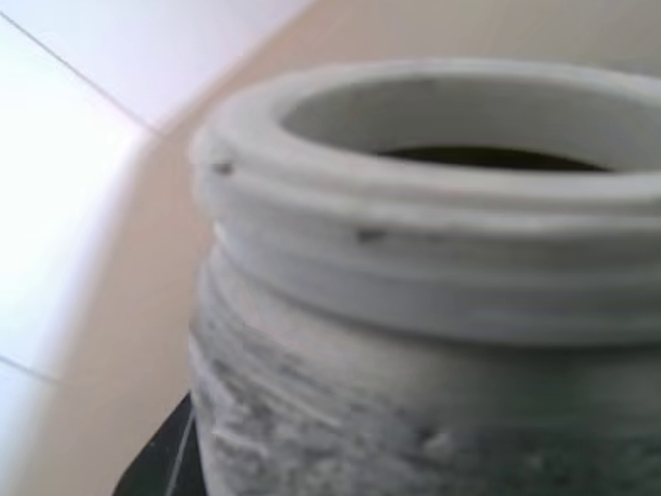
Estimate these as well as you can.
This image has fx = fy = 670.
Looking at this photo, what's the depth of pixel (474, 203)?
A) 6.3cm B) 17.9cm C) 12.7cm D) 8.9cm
A)
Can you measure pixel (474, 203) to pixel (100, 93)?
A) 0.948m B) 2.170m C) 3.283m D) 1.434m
A)
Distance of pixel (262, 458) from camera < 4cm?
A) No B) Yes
A)
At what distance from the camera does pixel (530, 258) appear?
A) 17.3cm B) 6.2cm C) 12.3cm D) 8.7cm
B)
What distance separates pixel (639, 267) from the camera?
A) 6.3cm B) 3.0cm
A)
